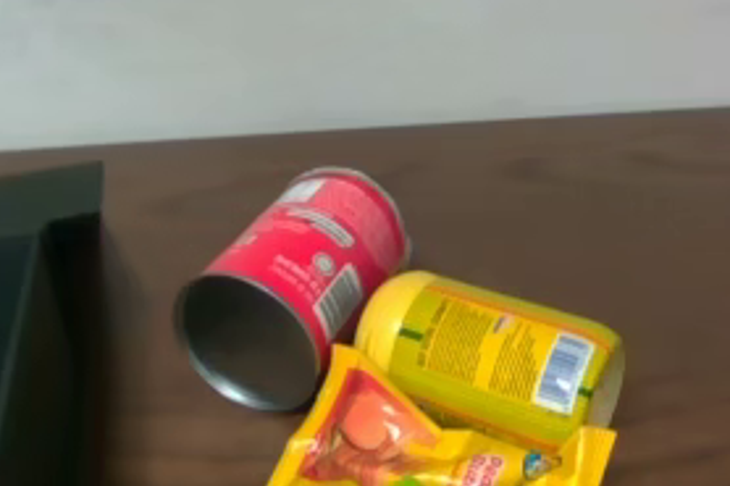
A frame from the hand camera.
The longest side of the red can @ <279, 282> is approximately 119 mm.
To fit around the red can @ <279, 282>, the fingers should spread 60 mm.
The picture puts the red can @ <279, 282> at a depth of 337 mm.
